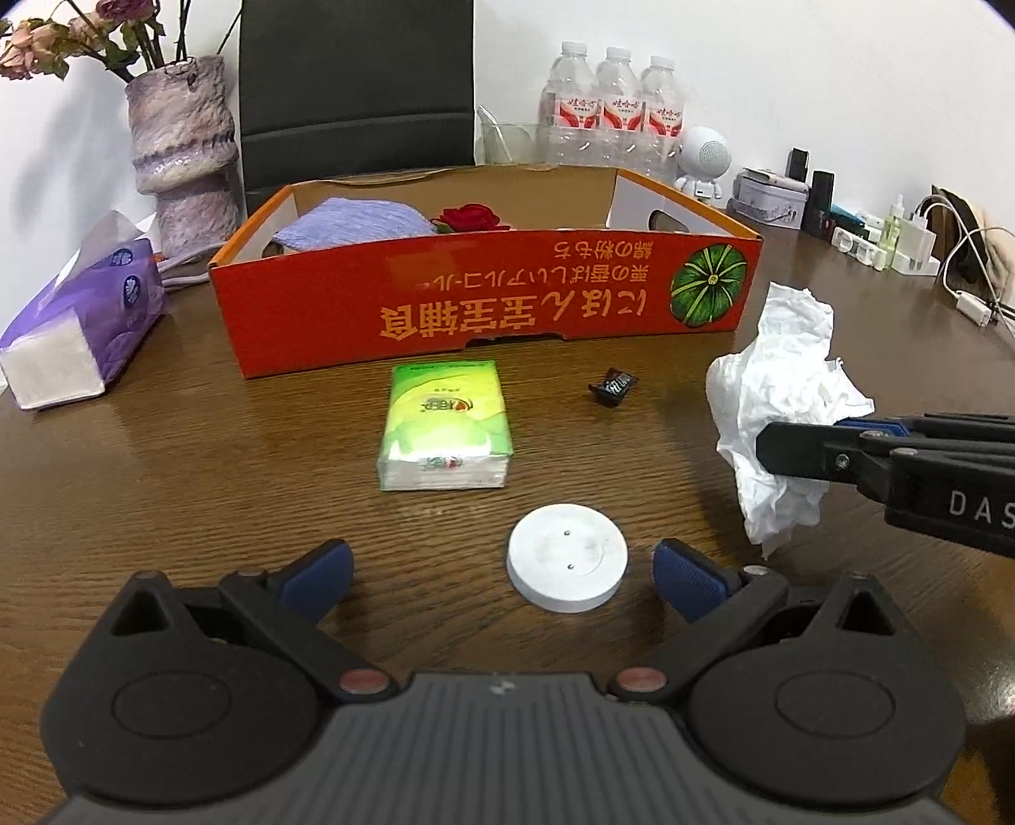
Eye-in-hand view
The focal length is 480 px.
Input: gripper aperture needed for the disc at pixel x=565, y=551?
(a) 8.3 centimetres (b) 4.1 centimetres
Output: b
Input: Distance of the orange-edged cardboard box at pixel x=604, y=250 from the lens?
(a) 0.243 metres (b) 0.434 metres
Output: a
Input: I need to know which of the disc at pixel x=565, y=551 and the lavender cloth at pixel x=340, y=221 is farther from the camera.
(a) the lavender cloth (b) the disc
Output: a
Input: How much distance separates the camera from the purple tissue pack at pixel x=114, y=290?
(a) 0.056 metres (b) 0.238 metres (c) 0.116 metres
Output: b
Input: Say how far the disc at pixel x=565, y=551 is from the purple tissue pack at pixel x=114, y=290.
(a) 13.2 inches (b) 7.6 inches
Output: a
